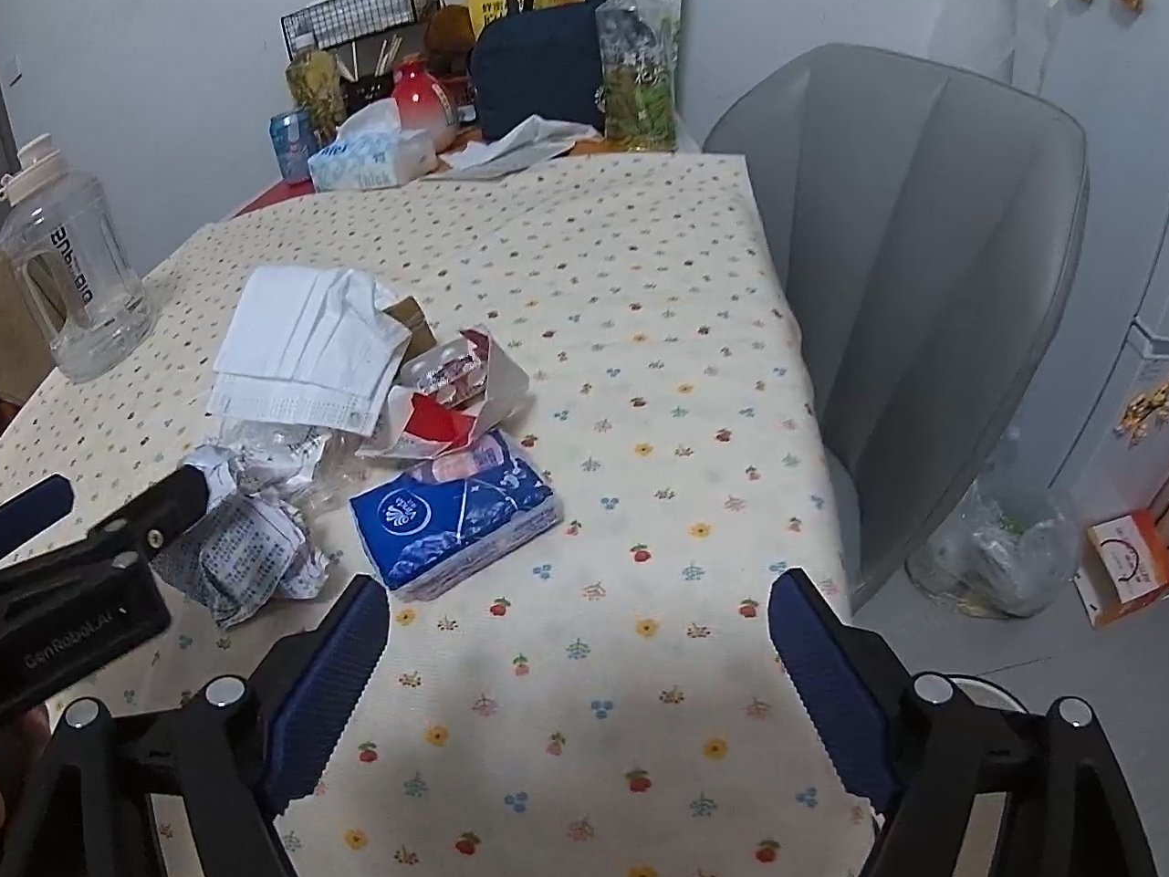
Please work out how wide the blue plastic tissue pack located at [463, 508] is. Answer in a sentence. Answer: A grasp on the blue plastic tissue pack located at [463, 508] requires a jaw opening of about 7 centimeters.
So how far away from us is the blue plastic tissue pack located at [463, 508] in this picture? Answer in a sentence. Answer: Seen from the camera, the blue plastic tissue pack located at [463, 508] lies at a depth of 21 centimeters.
